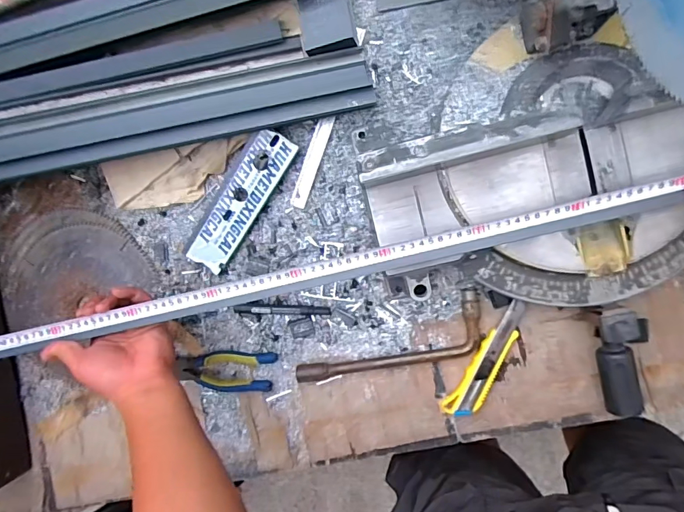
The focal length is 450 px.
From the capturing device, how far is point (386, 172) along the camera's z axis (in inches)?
17.78

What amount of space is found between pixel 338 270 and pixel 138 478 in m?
0.320

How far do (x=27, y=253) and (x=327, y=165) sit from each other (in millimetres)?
478

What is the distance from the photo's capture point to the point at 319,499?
134.7 cm

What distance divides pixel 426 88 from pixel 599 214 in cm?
25.0

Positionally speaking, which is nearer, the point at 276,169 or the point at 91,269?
the point at 276,169

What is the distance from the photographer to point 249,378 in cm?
63.2

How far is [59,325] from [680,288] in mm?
754

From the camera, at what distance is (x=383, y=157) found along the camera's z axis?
48.3 centimetres

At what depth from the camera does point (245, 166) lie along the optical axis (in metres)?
0.587

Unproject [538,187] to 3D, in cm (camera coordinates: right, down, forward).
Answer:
(21.3, -7.5, 48.6)

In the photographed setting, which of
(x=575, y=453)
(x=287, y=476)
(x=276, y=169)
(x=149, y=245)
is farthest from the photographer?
(x=287, y=476)

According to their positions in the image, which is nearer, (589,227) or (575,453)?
(589,227)

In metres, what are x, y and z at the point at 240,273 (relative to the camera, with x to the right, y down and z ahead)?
(-0.143, 0.024, 0.631)

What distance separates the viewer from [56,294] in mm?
670

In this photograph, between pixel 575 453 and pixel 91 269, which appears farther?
pixel 575 453

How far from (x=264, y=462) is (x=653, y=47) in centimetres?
63.4

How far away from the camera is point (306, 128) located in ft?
1.965

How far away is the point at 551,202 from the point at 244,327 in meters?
0.426

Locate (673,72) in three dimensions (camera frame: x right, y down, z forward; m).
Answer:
(0.229, -0.127, 0.310)

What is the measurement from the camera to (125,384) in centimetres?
48.8

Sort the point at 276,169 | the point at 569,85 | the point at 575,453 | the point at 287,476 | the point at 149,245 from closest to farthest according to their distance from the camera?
the point at 569,85 < the point at 276,169 < the point at 149,245 < the point at 575,453 < the point at 287,476

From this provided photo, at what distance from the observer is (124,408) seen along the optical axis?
19.31 inches
